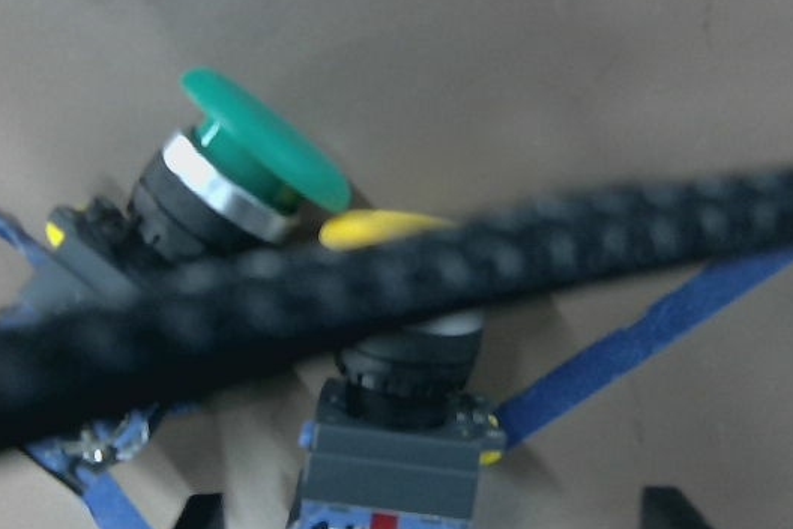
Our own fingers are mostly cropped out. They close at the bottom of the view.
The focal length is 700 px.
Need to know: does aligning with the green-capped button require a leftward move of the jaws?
yep
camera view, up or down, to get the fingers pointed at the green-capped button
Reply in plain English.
To be aimed dead at the green-capped button, I should move in my camera view up.
